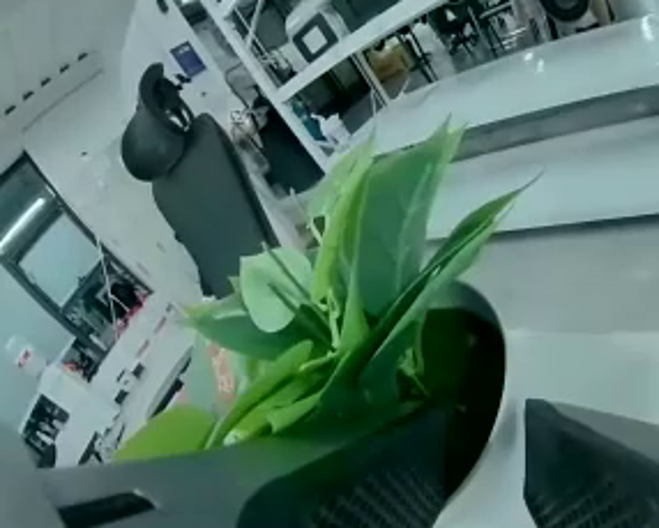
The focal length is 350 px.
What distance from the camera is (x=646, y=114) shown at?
3.231 feet

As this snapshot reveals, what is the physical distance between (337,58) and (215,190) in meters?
0.743

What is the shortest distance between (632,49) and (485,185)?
963 mm

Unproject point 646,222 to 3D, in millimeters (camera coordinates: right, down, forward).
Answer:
(1088, -134, 867)

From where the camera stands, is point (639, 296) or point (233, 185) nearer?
point (233, 185)

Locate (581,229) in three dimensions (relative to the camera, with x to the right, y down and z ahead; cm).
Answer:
(94.4, -12.4, 108.1)

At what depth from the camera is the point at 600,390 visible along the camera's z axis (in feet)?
0.483

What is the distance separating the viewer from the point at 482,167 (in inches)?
66.04

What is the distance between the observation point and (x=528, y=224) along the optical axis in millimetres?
1185

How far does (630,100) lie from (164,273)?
415.5 centimetres

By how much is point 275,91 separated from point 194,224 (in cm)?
86.2

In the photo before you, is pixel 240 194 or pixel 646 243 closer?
pixel 240 194

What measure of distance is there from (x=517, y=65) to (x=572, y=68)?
34.0 centimetres

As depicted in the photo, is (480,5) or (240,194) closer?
(240,194)

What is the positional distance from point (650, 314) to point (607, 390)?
3.133 ft

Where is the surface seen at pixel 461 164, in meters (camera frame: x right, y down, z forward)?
(0.728, -0.575, 1.851)

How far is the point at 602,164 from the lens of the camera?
104.3cm

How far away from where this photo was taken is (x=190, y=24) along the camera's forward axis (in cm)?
438.6

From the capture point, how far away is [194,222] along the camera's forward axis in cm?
86.1

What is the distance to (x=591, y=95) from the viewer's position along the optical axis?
660 mm

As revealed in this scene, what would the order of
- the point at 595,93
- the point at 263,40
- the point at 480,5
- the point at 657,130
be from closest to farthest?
the point at 595,93, the point at 657,130, the point at 480,5, the point at 263,40

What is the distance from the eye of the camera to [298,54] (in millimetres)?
1434

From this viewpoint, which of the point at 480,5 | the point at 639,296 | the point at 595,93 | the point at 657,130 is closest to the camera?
the point at 595,93
